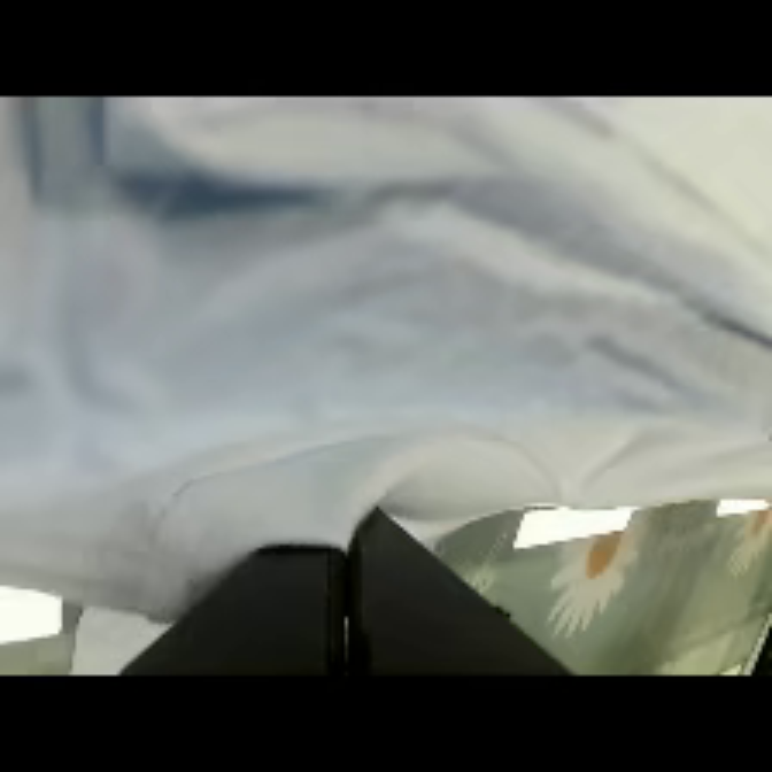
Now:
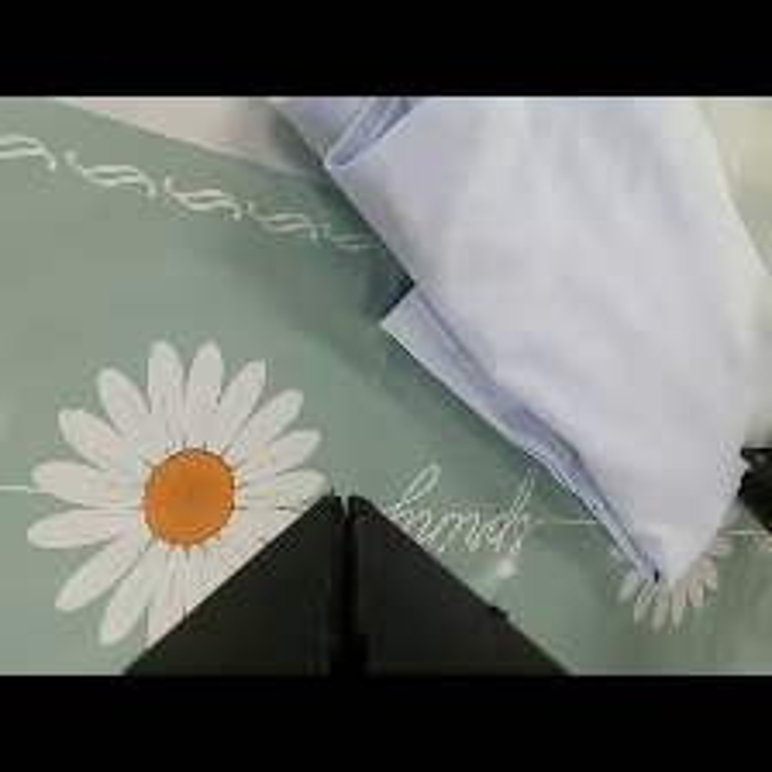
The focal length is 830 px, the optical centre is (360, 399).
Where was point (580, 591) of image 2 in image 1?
[523, 616]
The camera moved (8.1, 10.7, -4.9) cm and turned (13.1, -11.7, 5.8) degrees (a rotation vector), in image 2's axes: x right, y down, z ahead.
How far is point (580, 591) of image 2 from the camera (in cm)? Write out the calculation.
Match in image 1: (523, 616)
Lens distortion: small
Without the rotation = (523, 616) rotated by (-13.1, 11.7, -5.8) degrees = (771, 830)
Parallax in y = 830 − 591 = 239 px
Pixels from centre = 830 − 399 = 431 px
Depth = (focal length × move down − pixels from centre × move ahead) ÷ parallax = (830 × 10.7 − 431 × (-4.9)) ÷ 239 = (8881 − (-2111.9)) ÷ 239 = 10992.9 ÷ 239 = 46.0 cm
